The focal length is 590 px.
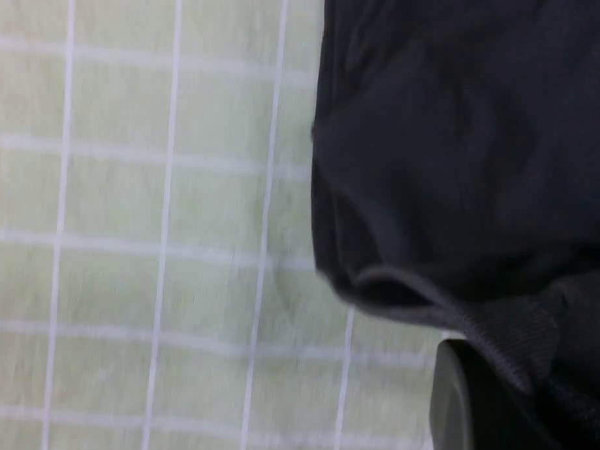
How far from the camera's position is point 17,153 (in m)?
0.266

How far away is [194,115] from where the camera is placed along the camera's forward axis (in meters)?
0.270

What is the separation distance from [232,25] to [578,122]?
16.1 centimetres

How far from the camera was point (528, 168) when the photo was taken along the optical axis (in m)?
0.272

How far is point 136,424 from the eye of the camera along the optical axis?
285 mm

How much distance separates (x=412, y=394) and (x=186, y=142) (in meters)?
0.166

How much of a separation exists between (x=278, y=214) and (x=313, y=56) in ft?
0.245

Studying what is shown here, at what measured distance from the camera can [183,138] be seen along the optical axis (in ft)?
0.890

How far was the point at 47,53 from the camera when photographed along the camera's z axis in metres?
0.262

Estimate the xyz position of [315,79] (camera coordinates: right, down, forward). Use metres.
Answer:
(0.007, -0.068, 0.275)

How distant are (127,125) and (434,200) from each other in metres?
0.144

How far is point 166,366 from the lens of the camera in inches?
11.16

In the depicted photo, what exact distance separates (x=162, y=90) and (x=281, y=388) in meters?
0.153

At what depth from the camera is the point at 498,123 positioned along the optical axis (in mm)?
271

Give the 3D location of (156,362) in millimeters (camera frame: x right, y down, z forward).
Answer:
(-70, 67, 283)

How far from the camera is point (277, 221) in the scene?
28.0 centimetres

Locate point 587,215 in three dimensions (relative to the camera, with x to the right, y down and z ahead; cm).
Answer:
(12.9, -0.4, 27.3)

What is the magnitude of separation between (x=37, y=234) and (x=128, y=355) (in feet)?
0.236
